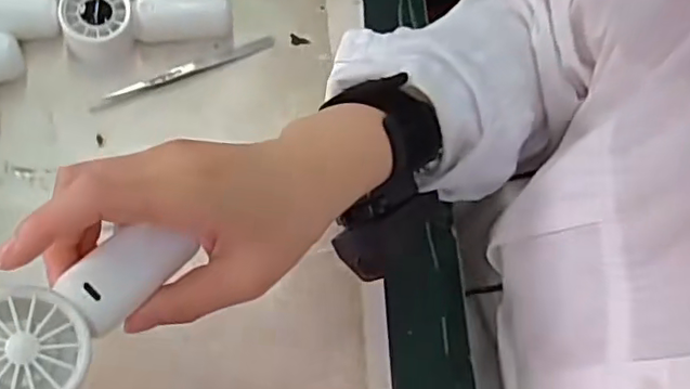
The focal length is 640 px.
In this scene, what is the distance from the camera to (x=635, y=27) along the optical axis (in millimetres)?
306

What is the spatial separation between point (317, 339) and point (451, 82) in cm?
16.9

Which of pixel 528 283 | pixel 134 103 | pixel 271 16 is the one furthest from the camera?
pixel 271 16

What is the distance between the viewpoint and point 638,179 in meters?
0.281

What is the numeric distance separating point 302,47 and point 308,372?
0.719 ft

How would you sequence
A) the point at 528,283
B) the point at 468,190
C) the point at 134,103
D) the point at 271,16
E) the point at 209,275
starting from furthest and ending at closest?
the point at 271,16 → the point at 134,103 → the point at 468,190 → the point at 528,283 → the point at 209,275

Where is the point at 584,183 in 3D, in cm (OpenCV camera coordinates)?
(10.4, -0.5, 30.6)

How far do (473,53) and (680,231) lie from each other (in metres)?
0.135

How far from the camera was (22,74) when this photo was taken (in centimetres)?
39.7

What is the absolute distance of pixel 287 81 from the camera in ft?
1.440

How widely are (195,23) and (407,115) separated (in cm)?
17.9

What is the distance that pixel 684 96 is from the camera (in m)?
0.269

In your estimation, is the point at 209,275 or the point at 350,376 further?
the point at 350,376

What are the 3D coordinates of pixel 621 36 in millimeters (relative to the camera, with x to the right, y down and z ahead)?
(123, -72, 316)

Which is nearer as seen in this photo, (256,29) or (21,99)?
(21,99)

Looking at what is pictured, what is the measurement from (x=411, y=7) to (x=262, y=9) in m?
0.109

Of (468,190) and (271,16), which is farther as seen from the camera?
(271,16)

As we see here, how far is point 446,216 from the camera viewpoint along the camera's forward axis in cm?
41.7

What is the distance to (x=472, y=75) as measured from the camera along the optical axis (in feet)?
1.107

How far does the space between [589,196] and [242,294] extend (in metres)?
0.159

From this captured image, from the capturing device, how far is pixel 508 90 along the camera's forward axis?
0.354 m

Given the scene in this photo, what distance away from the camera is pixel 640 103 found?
0.955 ft

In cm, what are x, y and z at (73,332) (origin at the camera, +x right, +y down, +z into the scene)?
(-10.0, 5.0, 22.2)
